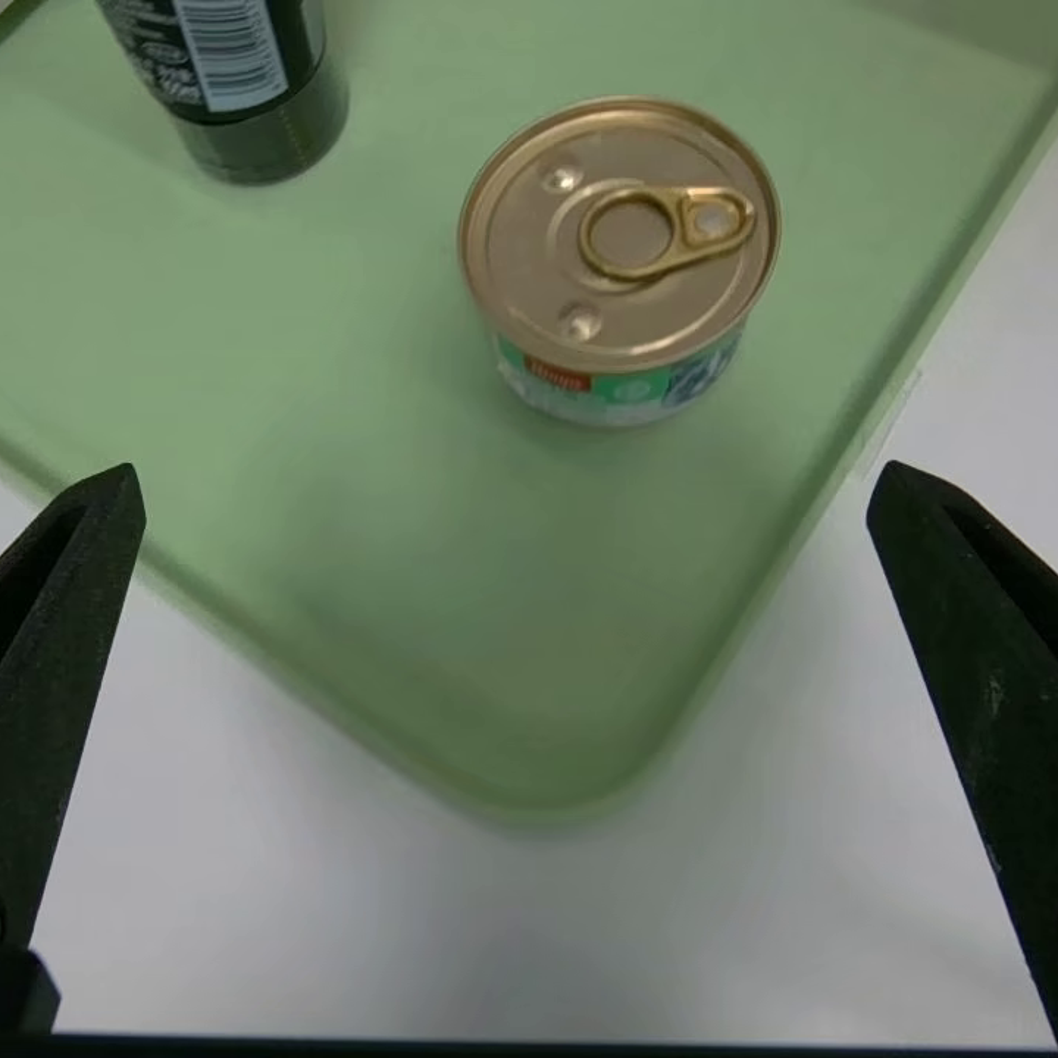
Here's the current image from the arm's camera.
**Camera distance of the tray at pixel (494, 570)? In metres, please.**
0.219 metres

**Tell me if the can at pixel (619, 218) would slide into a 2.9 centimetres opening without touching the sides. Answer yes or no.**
no

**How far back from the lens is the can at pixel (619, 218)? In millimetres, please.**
200 millimetres

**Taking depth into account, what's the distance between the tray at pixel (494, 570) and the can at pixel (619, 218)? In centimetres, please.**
8.1 centimetres

